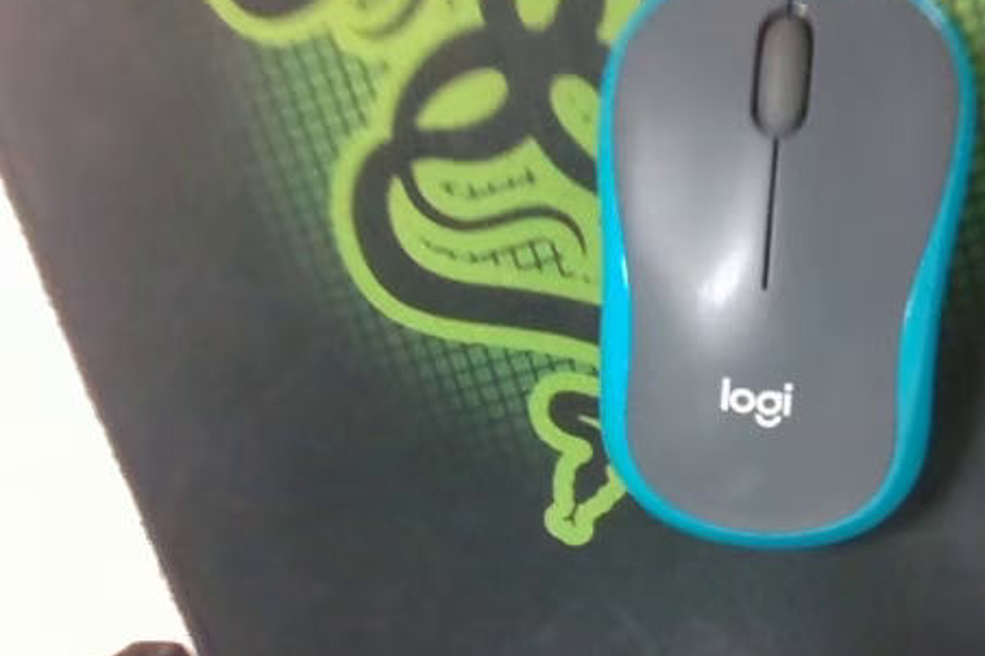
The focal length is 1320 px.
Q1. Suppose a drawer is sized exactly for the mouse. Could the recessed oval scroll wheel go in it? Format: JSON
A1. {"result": "yes"}

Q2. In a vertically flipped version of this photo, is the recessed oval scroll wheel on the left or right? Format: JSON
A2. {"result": "right"}

